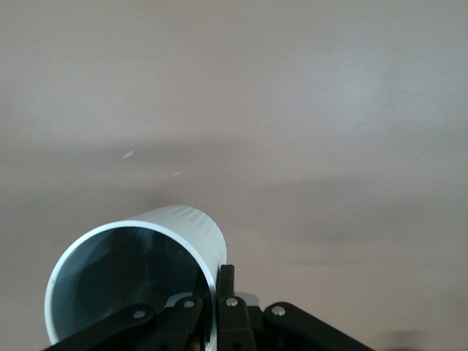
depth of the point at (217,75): 332 mm
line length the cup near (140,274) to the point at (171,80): 226 mm
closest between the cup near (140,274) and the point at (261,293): The cup near (140,274)
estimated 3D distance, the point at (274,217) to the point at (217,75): 188 mm
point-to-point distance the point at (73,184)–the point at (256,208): 242 mm
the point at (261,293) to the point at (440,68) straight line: 350 mm
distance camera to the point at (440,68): 315 mm
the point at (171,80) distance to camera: 336 mm
